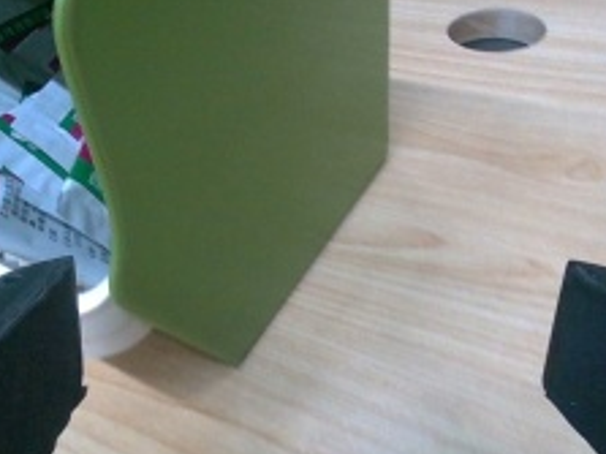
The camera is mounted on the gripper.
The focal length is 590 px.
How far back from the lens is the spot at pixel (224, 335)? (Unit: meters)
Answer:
0.172m.
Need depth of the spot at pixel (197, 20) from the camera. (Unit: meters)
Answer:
0.125m.
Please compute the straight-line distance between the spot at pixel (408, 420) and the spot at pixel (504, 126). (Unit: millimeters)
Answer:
151mm.
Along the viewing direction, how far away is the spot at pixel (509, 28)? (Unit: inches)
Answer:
13.9in.
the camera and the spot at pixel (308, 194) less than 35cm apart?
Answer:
Yes.
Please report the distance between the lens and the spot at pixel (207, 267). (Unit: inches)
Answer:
6.1in.
